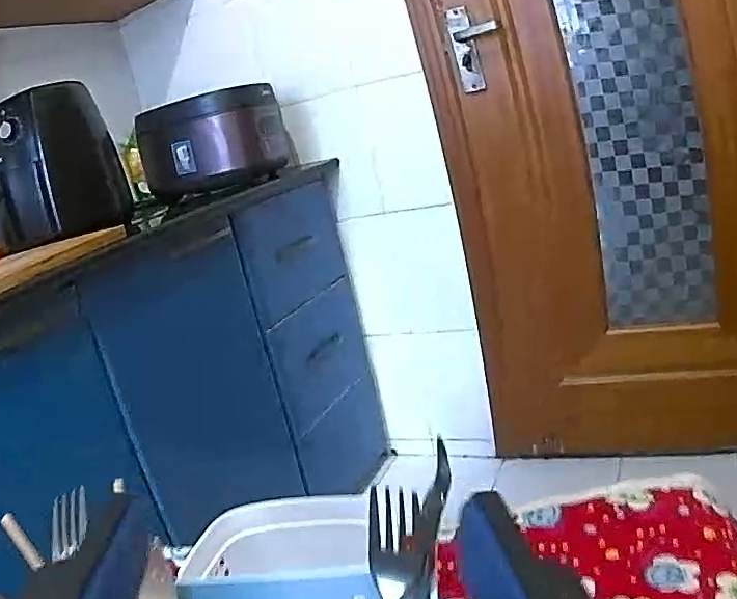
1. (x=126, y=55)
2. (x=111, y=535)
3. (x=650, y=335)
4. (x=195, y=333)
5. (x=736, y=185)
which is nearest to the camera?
(x=111, y=535)

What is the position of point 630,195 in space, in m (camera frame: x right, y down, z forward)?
(0.539, -0.216, 1.218)

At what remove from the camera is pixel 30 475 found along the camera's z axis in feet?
2.287

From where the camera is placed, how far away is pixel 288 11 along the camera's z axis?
4.467 feet

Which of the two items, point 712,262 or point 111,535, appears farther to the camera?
point 712,262

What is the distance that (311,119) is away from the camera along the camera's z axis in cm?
144.1

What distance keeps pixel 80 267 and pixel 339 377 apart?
75.7 cm

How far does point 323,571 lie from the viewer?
10.21 inches

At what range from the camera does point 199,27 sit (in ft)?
4.766

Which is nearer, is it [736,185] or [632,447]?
[736,185]

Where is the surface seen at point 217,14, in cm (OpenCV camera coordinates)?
(-35.4, -70.8, 142.4)

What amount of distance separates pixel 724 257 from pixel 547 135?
0.446 m

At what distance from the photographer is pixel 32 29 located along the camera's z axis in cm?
126.8

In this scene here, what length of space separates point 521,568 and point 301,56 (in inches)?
56.78

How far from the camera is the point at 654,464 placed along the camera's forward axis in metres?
1.344

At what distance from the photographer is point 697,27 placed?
1.045 m

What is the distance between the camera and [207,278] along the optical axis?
3.452 ft

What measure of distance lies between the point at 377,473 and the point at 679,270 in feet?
2.930

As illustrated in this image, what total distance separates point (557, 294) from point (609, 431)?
1.158 ft

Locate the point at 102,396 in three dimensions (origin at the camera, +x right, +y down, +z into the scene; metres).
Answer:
(-0.369, 0.132, 0.823)

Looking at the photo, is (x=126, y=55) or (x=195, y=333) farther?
(x=126, y=55)

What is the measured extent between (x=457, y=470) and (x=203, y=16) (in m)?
1.300

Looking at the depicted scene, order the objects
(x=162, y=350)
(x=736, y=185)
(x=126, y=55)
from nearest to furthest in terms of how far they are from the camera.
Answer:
(x=162, y=350) → (x=736, y=185) → (x=126, y=55)
